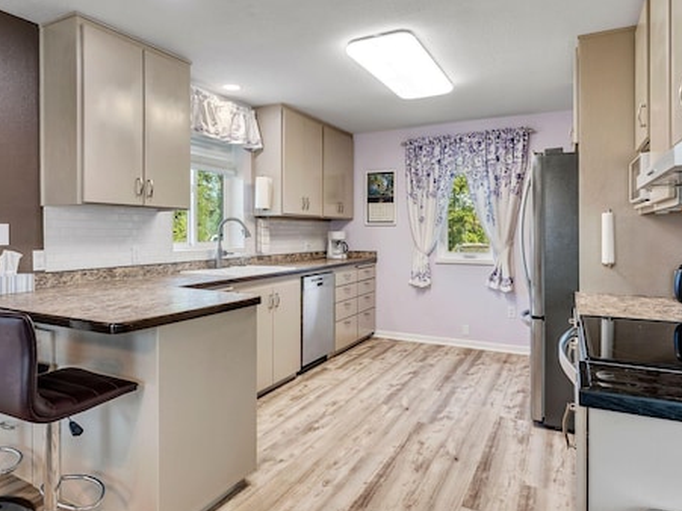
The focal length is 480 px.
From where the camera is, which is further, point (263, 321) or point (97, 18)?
point (263, 321)

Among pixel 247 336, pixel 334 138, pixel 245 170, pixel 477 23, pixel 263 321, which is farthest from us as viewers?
pixel 334 138

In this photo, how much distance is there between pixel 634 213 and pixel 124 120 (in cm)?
282

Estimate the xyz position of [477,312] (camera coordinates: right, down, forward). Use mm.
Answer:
(1340, 558, 4947)

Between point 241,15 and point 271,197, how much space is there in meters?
1.88

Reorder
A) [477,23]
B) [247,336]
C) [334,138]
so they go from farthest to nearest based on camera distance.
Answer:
[334,138]
[477,23]
[247,336]

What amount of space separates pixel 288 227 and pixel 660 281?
3101 mm

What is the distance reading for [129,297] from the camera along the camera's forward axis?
6.99 ft

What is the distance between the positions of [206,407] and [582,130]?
2441 mm

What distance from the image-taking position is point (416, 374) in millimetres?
4059

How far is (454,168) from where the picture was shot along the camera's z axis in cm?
491

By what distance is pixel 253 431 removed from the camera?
226 centimetres

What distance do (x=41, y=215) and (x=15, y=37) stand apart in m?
0.95

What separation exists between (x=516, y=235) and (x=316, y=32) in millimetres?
2947

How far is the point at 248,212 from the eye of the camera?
4.23m

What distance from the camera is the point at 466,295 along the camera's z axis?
4.99m

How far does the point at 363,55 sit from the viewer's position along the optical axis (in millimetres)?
2892

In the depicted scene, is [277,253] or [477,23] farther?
[277,253]

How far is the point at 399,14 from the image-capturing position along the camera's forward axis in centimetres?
245

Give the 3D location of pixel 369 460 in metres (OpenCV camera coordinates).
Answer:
(0.14, 1.05, 2.53)

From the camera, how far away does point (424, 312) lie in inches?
204

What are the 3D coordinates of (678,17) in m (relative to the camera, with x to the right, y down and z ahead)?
(1.03, -0.73, 1.54)

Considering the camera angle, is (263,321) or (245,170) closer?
(263,321)
